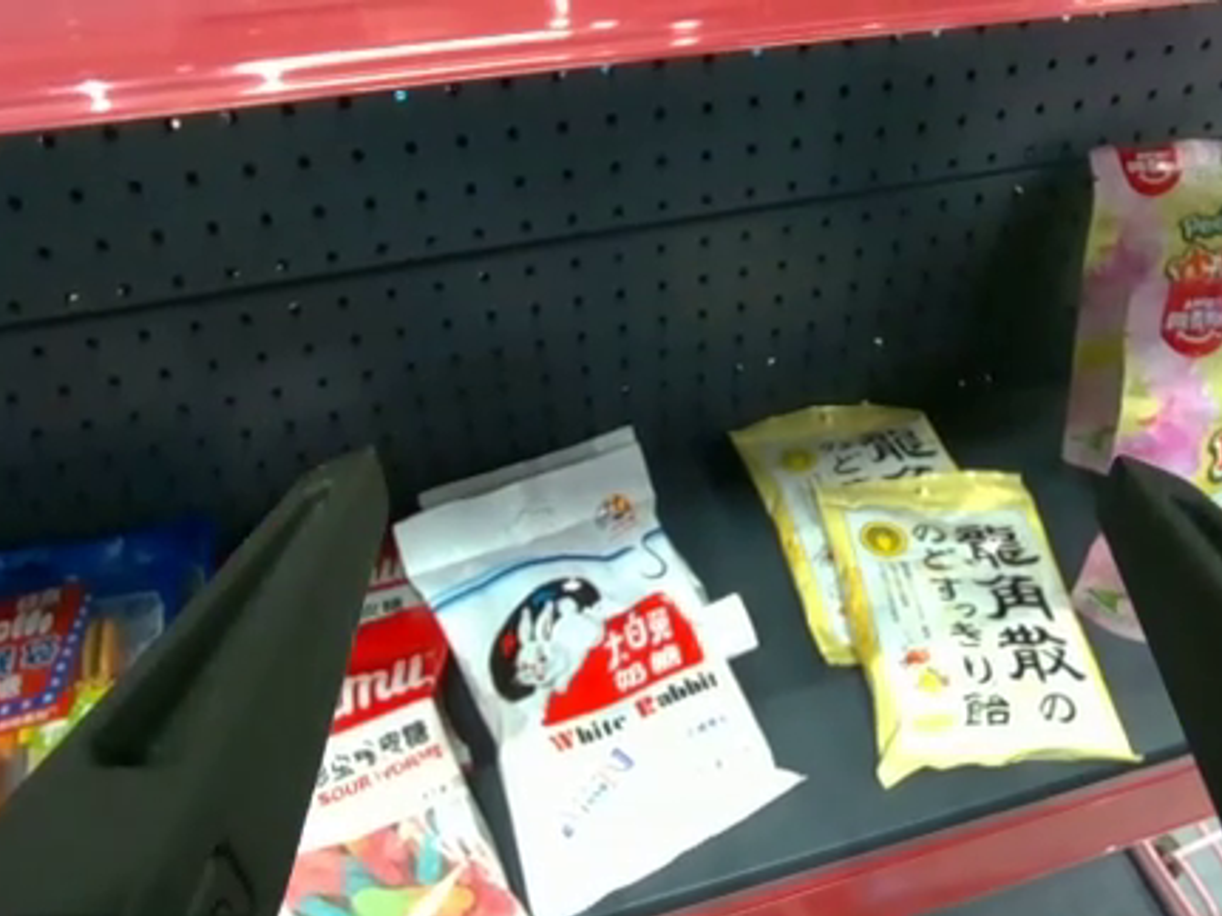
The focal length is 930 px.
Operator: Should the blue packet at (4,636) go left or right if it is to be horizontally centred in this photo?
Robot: Right
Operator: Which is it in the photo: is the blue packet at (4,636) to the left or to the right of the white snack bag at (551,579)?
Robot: Left
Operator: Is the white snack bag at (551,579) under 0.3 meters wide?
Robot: Yep
